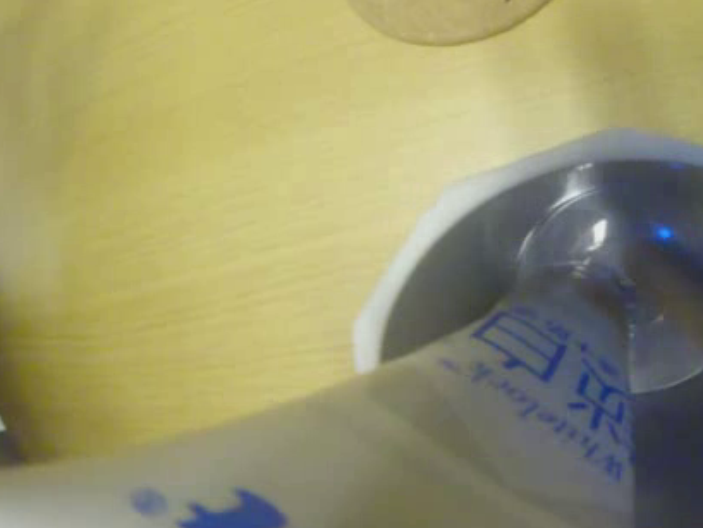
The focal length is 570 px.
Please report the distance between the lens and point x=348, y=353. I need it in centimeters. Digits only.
20.2
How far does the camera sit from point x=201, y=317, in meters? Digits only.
0.231
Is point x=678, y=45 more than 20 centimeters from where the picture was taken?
no
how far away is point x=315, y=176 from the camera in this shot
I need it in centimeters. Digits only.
20.3
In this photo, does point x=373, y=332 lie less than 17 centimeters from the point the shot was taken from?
yes
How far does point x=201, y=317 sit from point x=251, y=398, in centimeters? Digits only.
4.1
